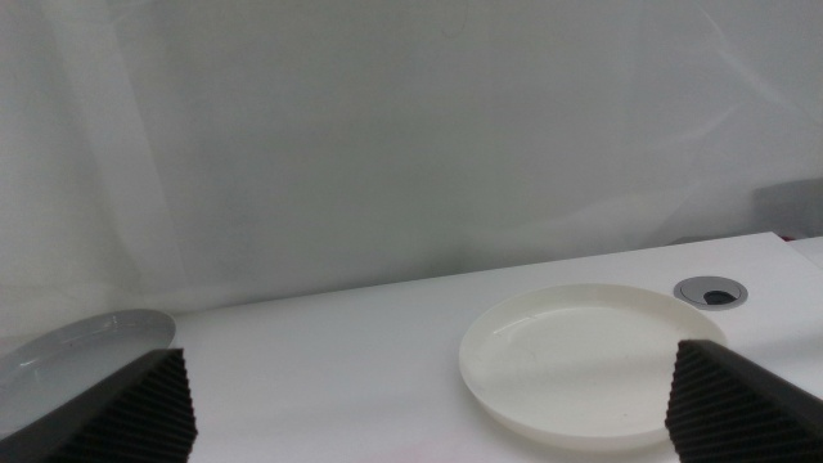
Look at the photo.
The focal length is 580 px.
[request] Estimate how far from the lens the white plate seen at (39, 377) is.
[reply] The camera sees the white plate seen at (39, 377) at a depth of 55.4 cm.
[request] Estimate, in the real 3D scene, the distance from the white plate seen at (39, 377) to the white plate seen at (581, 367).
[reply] The vector from the white plate seen at (39, 377) to the white plate seen at (581, 367) has a length of 49.7 cm.
